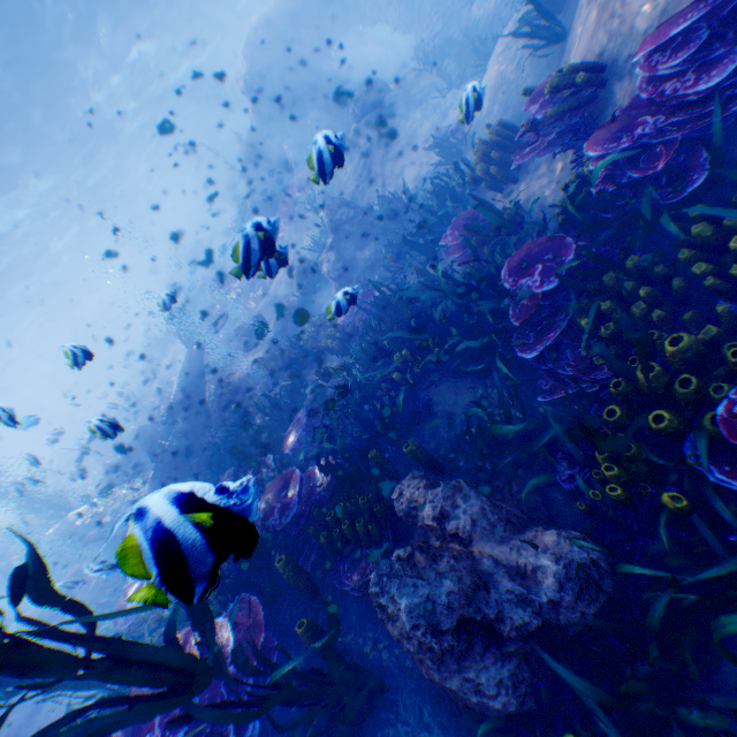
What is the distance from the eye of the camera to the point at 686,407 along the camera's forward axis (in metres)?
3.08

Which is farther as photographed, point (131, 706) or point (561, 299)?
point (561, 299)

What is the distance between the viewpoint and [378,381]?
6980mm

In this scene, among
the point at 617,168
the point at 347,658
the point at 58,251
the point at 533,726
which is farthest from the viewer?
the point at 58,251

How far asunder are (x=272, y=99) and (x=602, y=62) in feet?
76.4

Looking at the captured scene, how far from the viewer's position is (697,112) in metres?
3.41

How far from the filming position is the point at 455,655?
9.41 feet

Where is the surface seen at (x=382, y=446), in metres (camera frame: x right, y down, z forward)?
(0.24, 1.30, 6.18)

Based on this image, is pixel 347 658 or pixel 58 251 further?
pixel 58 251

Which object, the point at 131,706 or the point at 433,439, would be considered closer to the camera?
the point at 131,706

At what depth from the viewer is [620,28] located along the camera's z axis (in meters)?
4.26

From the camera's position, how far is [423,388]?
6.47 metres

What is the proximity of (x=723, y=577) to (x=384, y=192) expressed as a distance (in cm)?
1423

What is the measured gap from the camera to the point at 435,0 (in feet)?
56.0

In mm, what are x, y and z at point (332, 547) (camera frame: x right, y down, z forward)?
(-463, 2287, 4707)

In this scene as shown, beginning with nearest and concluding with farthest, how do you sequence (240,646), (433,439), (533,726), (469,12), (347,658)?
(240,646), (533,726), (347,658), (433,439), (469,12)

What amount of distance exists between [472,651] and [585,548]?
1.19 meters

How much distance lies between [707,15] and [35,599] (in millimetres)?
6451

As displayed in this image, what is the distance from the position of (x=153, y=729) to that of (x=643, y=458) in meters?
4.86

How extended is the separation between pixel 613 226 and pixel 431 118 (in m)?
12.5

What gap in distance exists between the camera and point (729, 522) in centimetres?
265

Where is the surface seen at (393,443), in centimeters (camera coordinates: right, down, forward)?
(41, 124, 608)

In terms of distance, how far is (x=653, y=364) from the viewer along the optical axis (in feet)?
10.2
